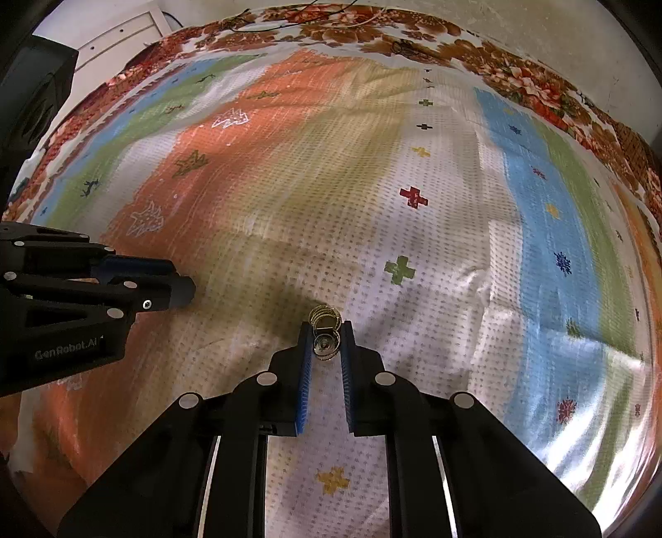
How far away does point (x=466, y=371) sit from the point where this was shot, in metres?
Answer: around 0.112m
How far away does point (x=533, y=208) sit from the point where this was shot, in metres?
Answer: around 0.164m
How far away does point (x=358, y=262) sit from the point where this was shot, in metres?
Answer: around 0.138m
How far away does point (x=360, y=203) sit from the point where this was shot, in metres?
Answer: around 0.157m
